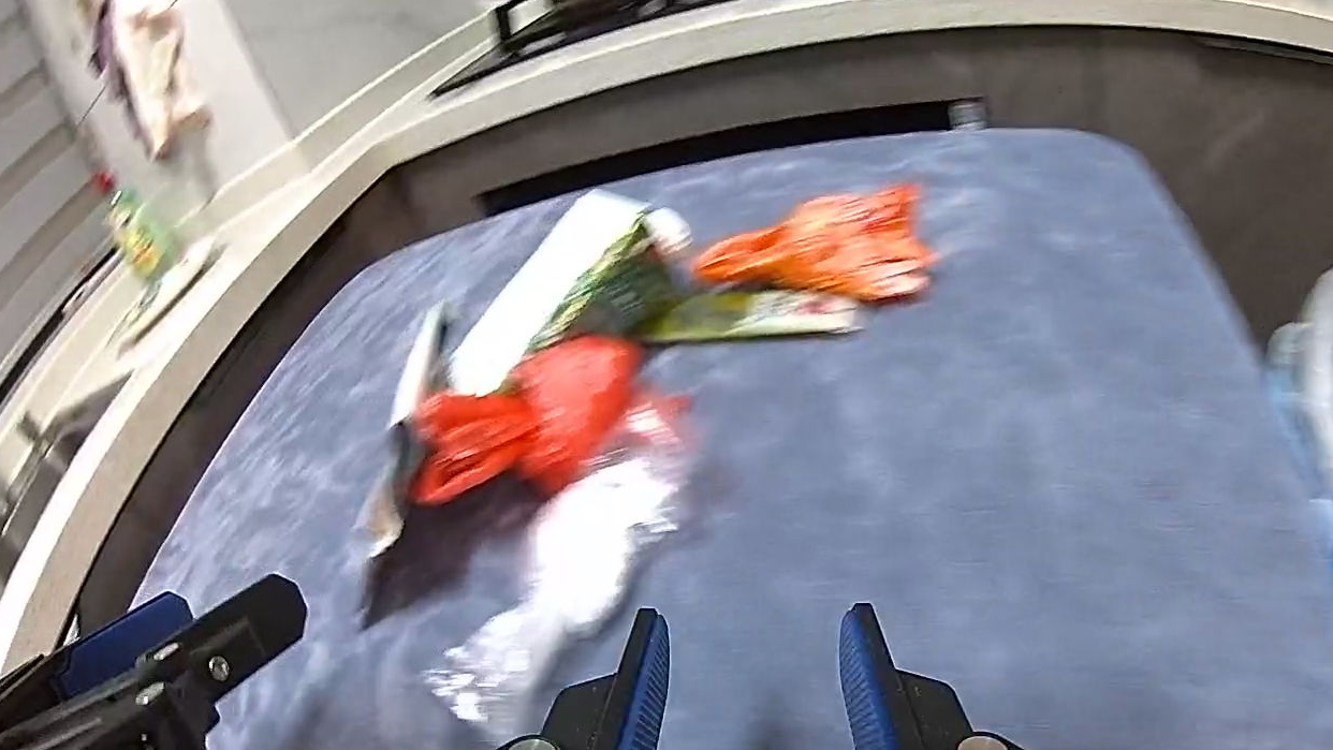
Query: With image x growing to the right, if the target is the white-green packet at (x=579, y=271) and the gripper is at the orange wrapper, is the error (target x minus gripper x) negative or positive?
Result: negative
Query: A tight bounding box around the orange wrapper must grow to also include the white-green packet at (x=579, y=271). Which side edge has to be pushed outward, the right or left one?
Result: left
